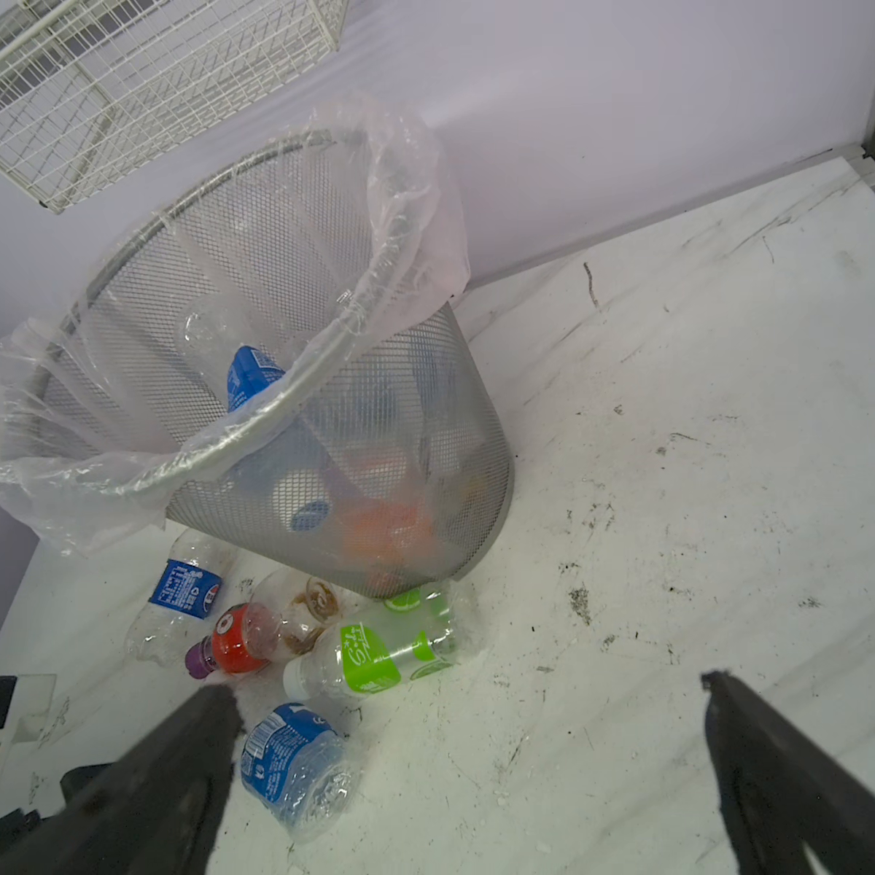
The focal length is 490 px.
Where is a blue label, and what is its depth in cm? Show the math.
Position in the image: (187, 588)
Endpoints: (160, 580), (214, 599)
Size in pixels = √((214 - 160)² + (599 - 580)²) = 57 px
Physical size ≈ 5.5 cm
Distance from the camera = focal length × physical size / size in pixels = 490 × 5.5 / 57 = 47.3 cm
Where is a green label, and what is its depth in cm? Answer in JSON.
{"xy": [372, 672], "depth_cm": 37.2}
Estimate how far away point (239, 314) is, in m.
0.423
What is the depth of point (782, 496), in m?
0.376
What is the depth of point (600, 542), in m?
0.410
